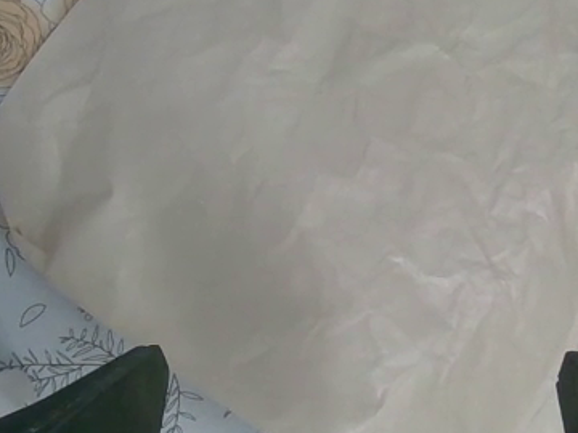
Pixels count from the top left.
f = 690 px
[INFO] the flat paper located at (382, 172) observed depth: 29.3 centimetres
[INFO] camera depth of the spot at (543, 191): 30.3 centimetres
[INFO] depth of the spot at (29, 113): 27.8 centimetres
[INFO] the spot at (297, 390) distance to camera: 25.6 centimetres
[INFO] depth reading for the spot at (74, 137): 27.9 centimetres
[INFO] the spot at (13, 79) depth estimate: 27.8 centimetres
